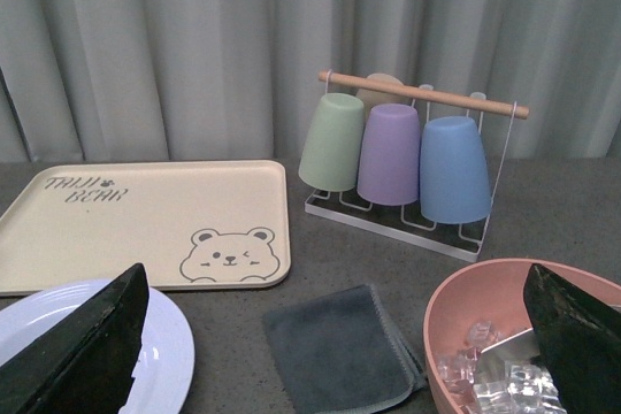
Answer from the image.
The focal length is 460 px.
Q: Looking at the image, is the grey cloth at (346,362) situated on the gripper's left or right?
A: right
Q: If the hand keeps moving straight where it points, how far until the fingertips are level with the grey cloth at (346,362)?
A: 20 centimetres
Q: Would the hand remain short of the plate at (165,368) following a 10 centimetres forward move along its axis? Yes or no?
A: yes
Q: Project the fingertip-to-pink bowl at (481,292) vector onto the approach axis: how long is it?
A: 22 centimetres
Q: Teleop check: in the wrist view, should I jog up or down to line up with the grey cloth at (346,362), and how far?
A: 29 centimetres down
Q: How much lateral travel brings the tool tip in line with the pink bowl at (481,292)?
A: 16 centimetres right
Q: Test item: indicate whether the plate at (165,368) is located left or right of the gripper.
A: left
